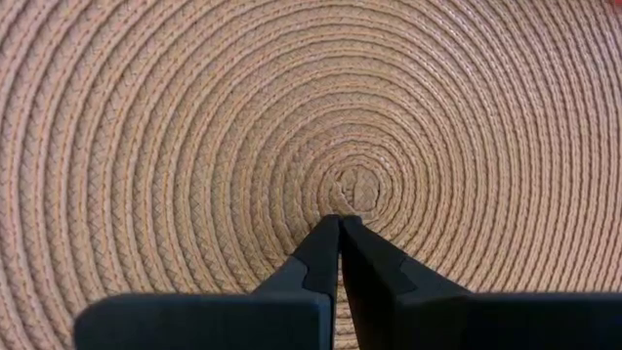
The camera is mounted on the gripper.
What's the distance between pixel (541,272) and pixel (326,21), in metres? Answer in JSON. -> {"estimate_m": 0.13}
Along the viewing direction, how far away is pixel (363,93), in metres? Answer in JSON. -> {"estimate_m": 0.11}
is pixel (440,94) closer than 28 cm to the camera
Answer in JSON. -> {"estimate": true}
